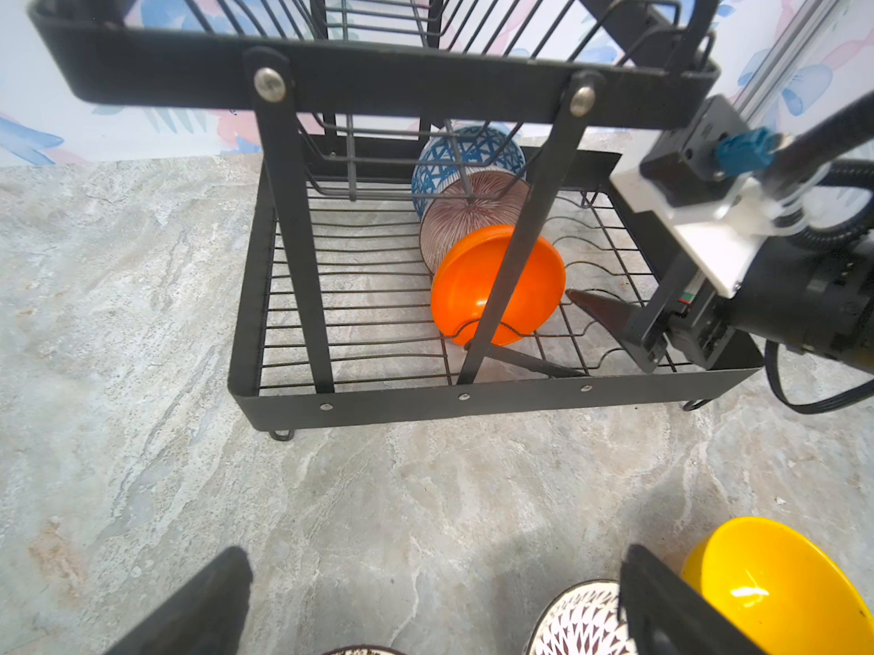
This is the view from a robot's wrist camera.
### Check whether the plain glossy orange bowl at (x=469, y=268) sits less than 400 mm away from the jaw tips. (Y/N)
Y.

